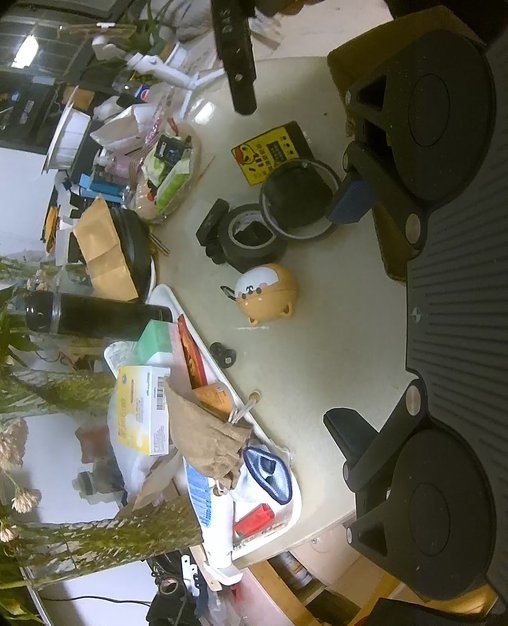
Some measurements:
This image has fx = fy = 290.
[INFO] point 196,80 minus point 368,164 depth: 415 mm
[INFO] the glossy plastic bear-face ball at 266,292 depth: 274 mm
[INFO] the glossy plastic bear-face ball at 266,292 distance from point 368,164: 200 mm
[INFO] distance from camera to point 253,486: 243 mm
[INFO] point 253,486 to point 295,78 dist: 522 mm
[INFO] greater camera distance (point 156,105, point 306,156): Point 156,105
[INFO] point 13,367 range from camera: 346 mm
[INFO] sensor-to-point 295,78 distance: 322 mm
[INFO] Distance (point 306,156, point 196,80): 475 mm
